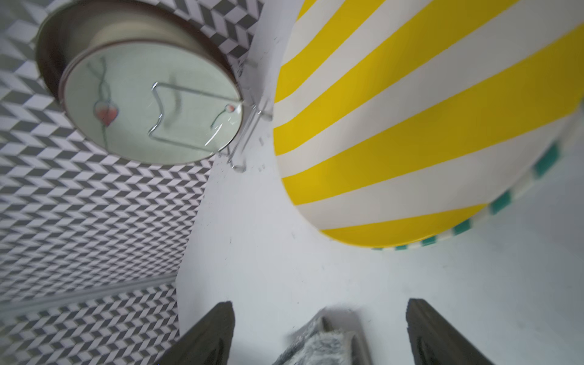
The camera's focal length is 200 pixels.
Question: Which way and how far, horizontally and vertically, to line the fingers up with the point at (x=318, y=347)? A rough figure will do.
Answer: Right 0.02m, down 0.11m.

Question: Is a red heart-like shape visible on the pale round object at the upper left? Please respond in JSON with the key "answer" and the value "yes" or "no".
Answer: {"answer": "yes"}

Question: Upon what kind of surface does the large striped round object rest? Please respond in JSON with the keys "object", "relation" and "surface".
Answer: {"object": "large striped round object", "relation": "on", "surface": "white tabletop"}

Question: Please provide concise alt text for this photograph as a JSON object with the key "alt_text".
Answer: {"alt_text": "A tilted view past dark gripper fingers of a yellow-and-white striped round object on a white table, with a pale round item and a checkered pattern to the left."}

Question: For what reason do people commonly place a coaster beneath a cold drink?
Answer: A coaster protects the surface below from moisture that condenses on the outside of the glass.

